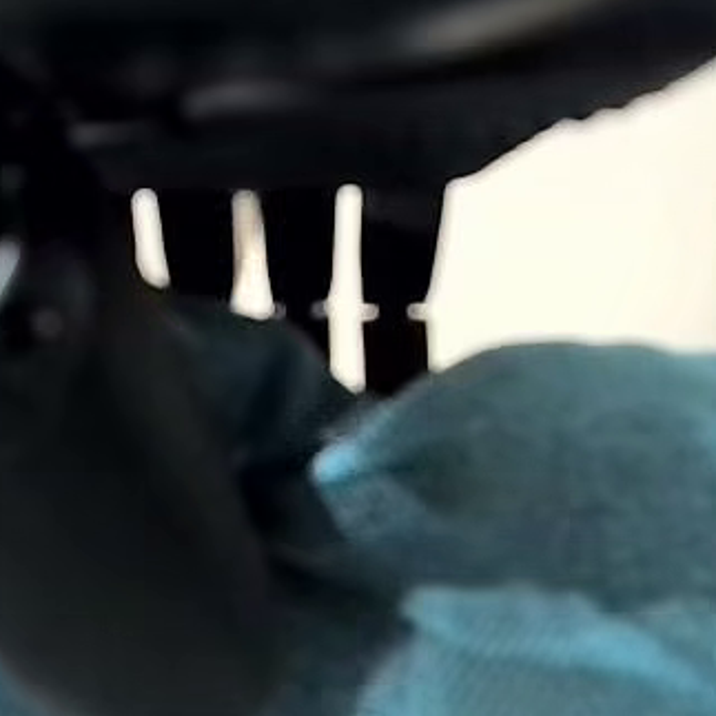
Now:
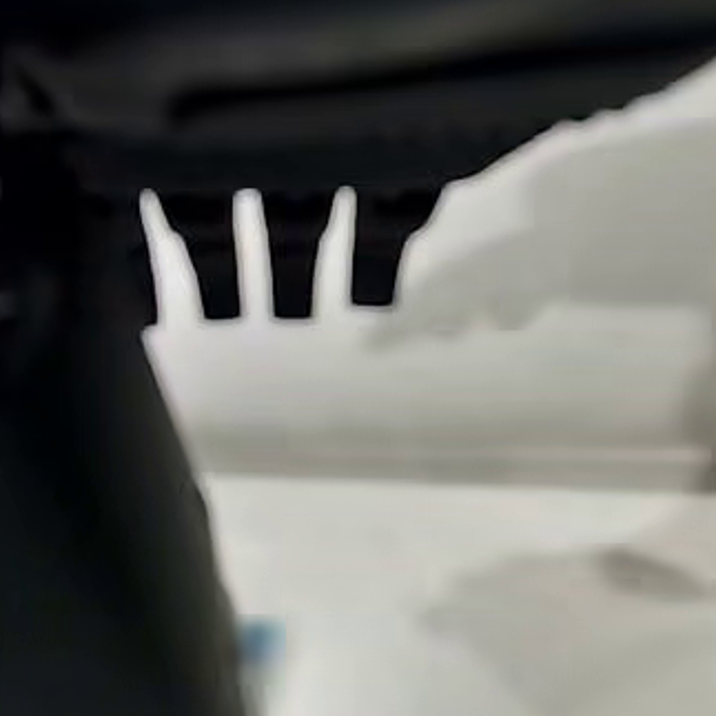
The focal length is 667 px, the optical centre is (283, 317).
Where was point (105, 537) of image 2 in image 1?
on the gripper
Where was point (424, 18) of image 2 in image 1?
on the gripper
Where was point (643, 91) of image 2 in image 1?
on the gripper
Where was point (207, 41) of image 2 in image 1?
on the gripper
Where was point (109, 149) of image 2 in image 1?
on the gripper
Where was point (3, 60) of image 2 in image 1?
on the gripper
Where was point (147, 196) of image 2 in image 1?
on the gripper
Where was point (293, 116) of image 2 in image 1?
on the gripper
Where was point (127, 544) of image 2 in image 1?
on the gripper
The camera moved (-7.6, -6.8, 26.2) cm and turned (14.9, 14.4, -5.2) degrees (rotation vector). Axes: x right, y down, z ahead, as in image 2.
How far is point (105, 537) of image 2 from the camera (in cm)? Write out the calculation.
Same point in image 1: it moves with the camera, so can't triangulate
Depth by eye ≈ 6.5 cm
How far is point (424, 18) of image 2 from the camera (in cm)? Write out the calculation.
Same point in image 1: it moves with the camera, so can't triangulate
Depth by eye ≈ 5.1 cm
